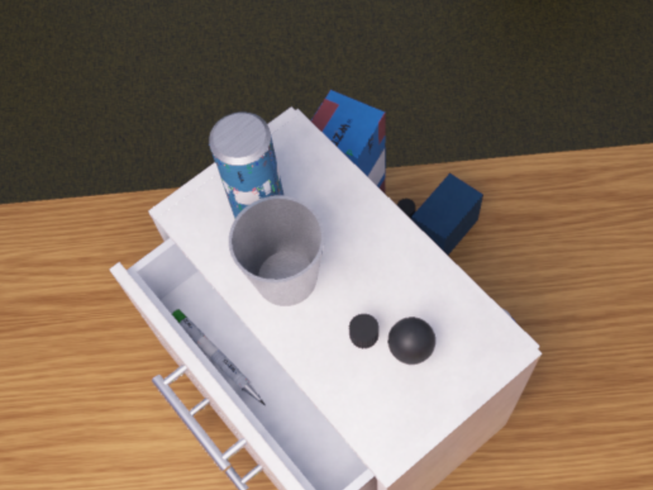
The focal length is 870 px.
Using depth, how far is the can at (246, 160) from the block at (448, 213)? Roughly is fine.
It's about 388mm.

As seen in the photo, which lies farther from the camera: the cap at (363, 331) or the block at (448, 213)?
The block is further away.

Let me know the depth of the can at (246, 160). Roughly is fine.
I'd say 730mm.

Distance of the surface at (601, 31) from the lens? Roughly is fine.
It's roughly 2327mm from the lens.

